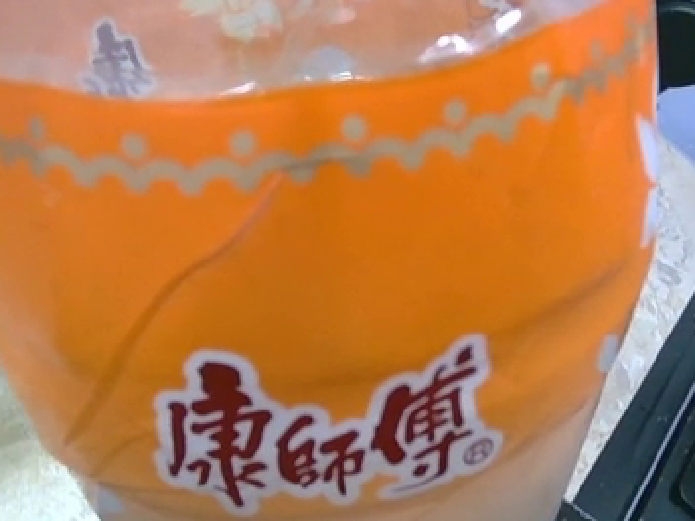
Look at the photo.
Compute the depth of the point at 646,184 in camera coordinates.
Approximately 6.0 cm
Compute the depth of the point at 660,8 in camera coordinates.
Approximately 30.2 cm
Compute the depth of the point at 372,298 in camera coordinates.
Approximately 5.0 cm
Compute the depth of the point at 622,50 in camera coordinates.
Approximately 5.4 cm
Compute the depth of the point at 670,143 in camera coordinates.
Approximately 71.2 cm
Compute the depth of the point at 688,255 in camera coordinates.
Approximately 62.4 cm
